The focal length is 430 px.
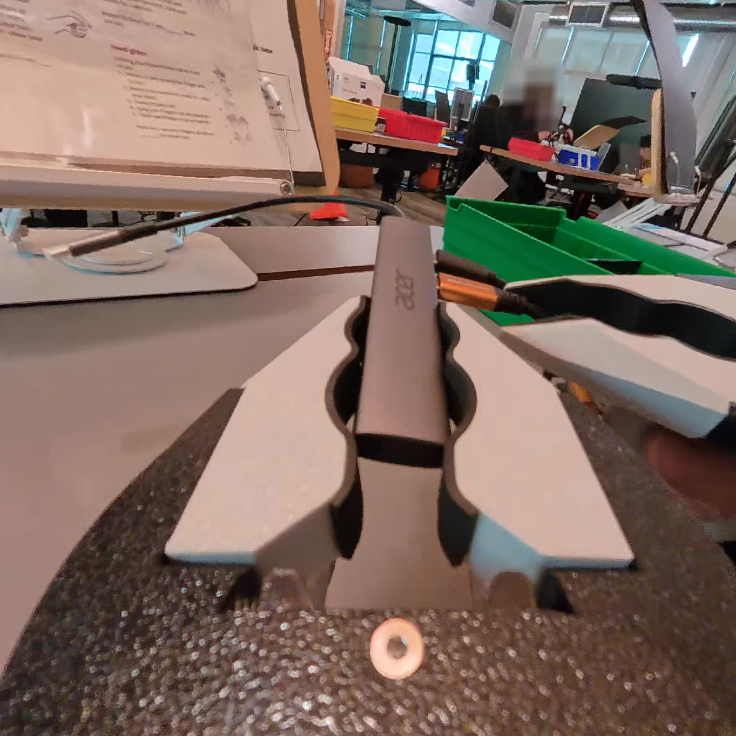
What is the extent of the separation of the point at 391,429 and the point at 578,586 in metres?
0.043

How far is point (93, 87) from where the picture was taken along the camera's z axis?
0.286 meters

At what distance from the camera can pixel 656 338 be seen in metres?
0.125

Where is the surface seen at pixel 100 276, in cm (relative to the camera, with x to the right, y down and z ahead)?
(-22.9, -8.2, 39.3)

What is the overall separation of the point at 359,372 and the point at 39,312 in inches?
12.98

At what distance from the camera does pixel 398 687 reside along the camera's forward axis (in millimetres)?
48

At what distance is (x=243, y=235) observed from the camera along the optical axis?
1.863 feet

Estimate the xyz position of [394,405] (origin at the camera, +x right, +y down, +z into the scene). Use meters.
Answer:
(0.007, 0.008, 0.096)

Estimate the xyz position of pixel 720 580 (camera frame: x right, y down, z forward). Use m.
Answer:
(0.050, 0.029, 0.058)

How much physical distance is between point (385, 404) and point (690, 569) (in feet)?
0.193

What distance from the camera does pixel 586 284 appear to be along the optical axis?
0.144 m

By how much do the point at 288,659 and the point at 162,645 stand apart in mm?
17

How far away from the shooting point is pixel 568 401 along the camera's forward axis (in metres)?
0.090

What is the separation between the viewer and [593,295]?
147mm

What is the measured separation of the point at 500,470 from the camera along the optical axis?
7.6 centimetres

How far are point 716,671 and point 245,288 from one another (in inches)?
16.86

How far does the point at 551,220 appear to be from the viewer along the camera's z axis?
0.581 meters
